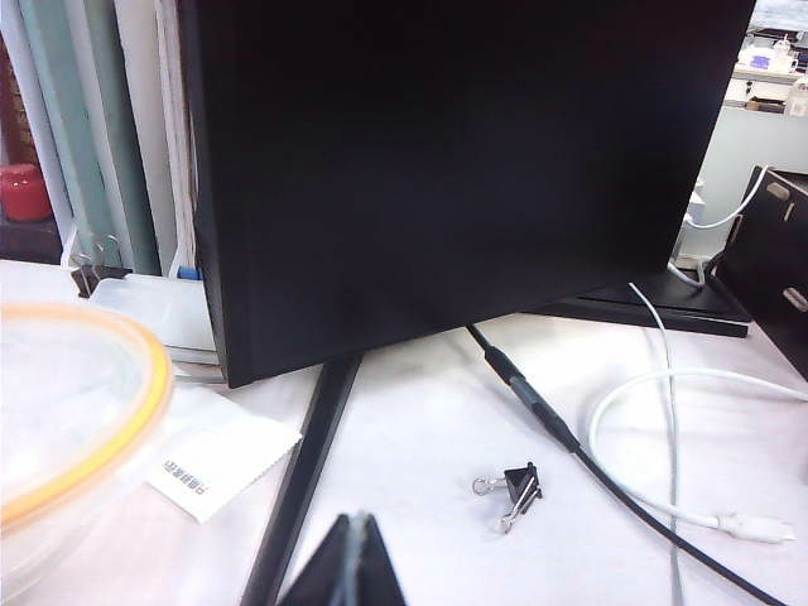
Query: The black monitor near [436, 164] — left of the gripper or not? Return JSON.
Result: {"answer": false}
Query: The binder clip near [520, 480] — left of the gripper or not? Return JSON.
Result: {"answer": false}
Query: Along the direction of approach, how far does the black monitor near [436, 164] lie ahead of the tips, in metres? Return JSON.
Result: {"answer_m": 0.236}
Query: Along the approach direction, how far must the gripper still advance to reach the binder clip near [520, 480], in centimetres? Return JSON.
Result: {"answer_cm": 15.4}
